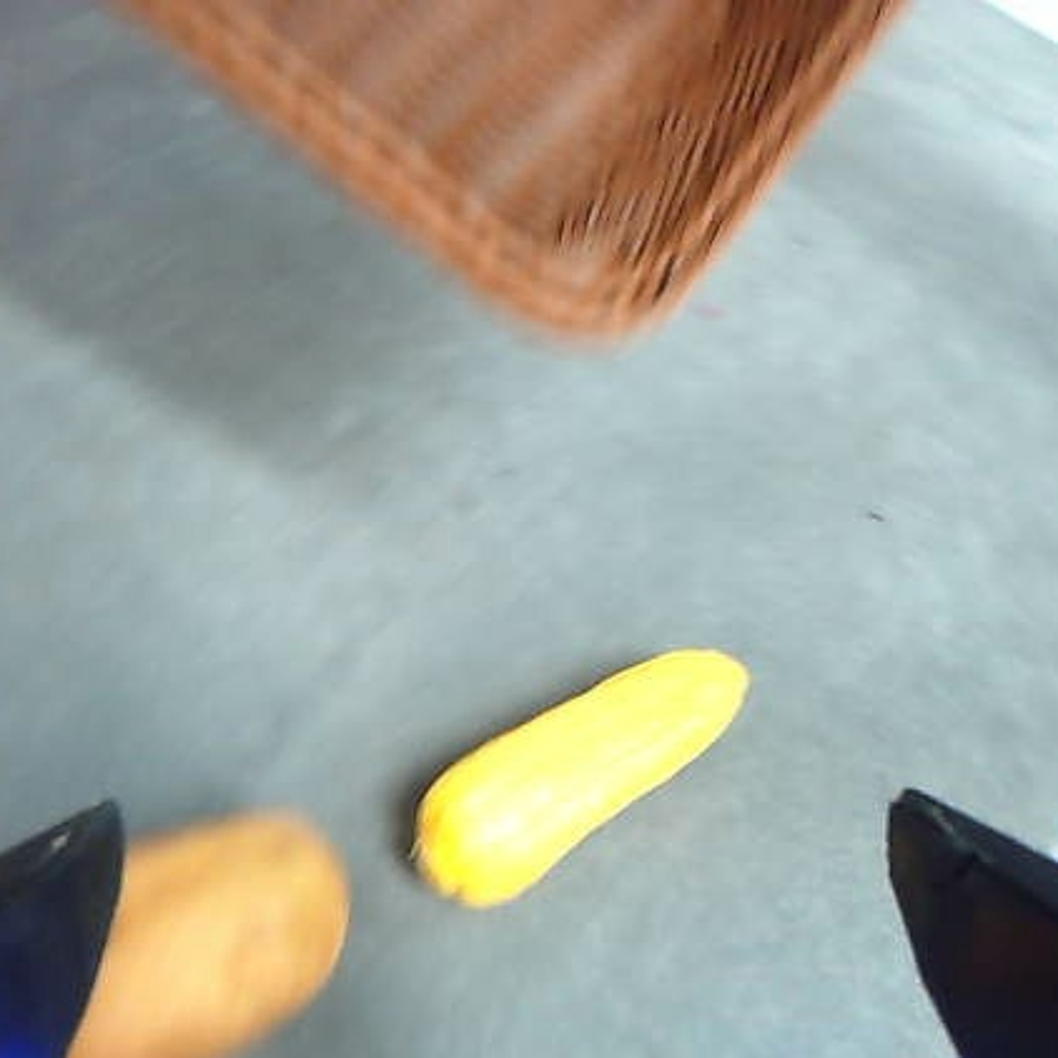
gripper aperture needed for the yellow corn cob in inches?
1.5 inches
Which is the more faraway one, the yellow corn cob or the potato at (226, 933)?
the yellow corn cob
